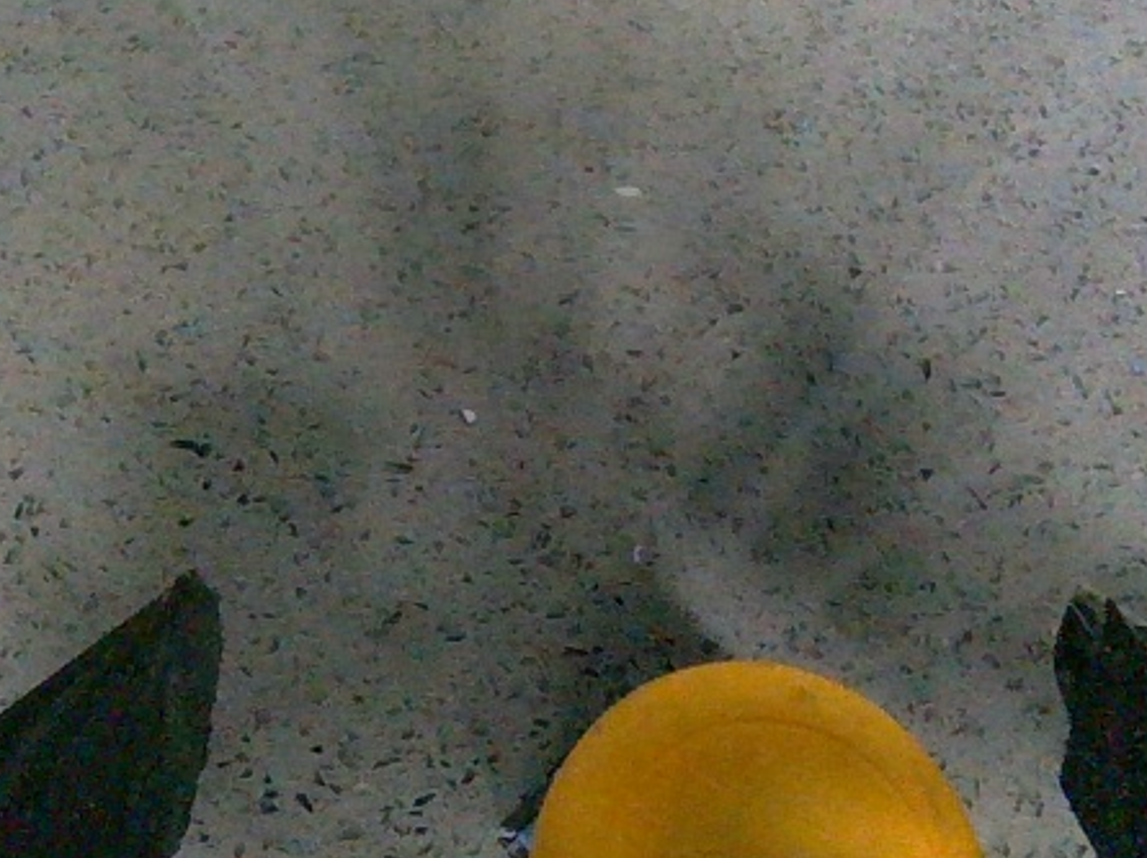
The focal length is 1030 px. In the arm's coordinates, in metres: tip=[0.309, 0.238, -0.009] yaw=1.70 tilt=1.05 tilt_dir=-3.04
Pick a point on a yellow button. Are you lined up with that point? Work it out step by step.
Yellow button: at (761, 854)
Going straight down, the gripper lands at: (568, 743)
Offset right in the image ≈ 0.007 m
Offset up in the image ≈ -0.023 m
Image right, in the arm's axes = (cos(yaw), sin(yaw)) = (cos(1.70), sin(1.70)) = (-0.129, 0.992)
Image up, in the arm's axes = (-sin(yaw), cos(yaw)) = (-0.992, -0.129)
Move = offset right · image right + offset up · image up = 0.007 · (-0.129, 0.992) + (-0.023) · (-0.992, -0.129) = (0.022, 0.010) m
Target = tip + move = (0.309, 0.238) + (0.022, 0.010) = (0.331, 0.248) m
Length of the move = √(0.022² + 0.010²) = 0.024 m
Lined up (within 0.02 m)? 0.024 ≥ 0.02, so no
